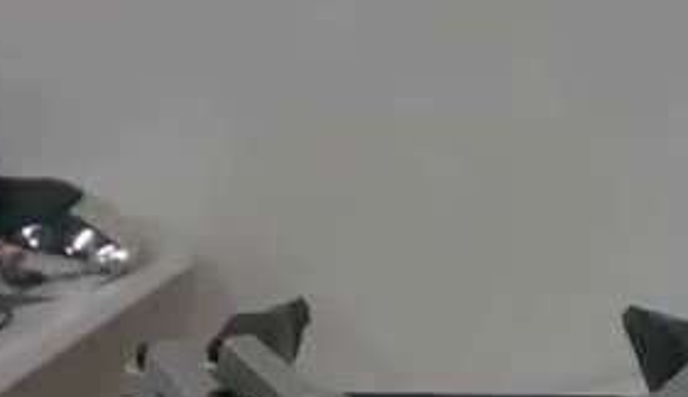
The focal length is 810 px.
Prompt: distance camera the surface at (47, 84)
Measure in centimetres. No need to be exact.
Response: 80 cm.

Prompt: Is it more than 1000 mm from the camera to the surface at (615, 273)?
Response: No.

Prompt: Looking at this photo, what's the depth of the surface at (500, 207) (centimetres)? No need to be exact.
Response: 70 cm.

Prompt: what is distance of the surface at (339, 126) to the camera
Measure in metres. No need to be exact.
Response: 0.73 m.

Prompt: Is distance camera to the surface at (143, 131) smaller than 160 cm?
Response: Yes.

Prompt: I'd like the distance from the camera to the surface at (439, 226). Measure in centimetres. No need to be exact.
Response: 72 cm.

